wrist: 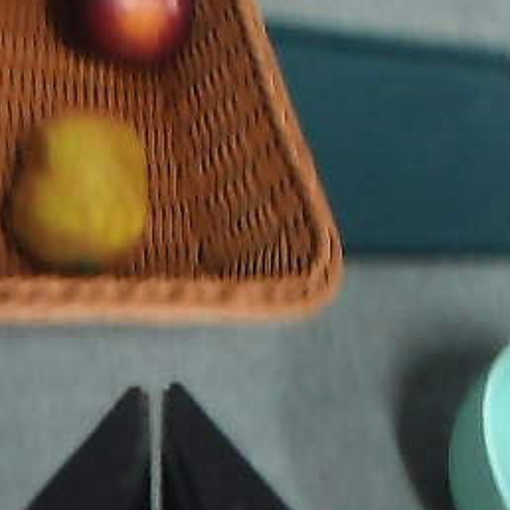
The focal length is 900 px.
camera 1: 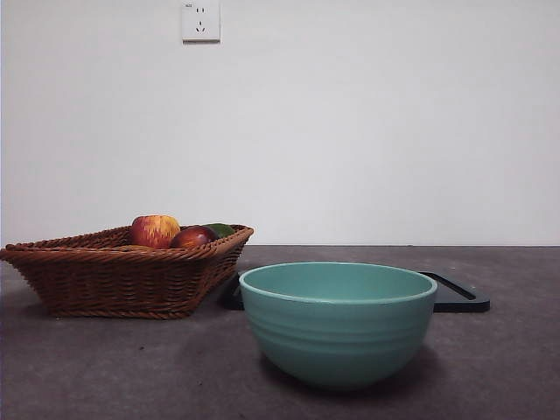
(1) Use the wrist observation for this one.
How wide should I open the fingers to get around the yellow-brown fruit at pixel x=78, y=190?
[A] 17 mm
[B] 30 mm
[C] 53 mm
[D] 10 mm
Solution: [C] 53 mm
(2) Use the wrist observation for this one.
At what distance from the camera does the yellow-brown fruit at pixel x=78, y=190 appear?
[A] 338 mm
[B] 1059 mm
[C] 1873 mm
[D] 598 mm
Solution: [A] 338 mm
